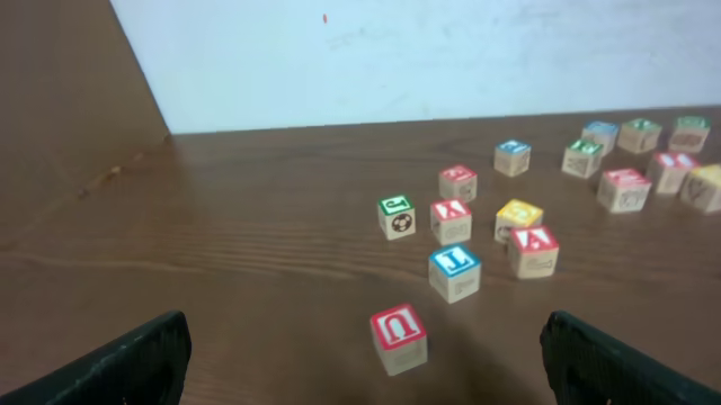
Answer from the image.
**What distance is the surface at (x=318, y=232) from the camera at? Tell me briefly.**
The z-distance from the camera to the surface at (x=318, y=232) is 0.391 m.

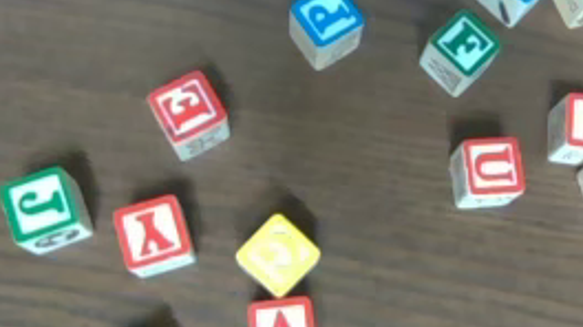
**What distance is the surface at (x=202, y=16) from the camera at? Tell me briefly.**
The z-distance from the camera to the surface at (x=202, y=16) is 0.413 m.

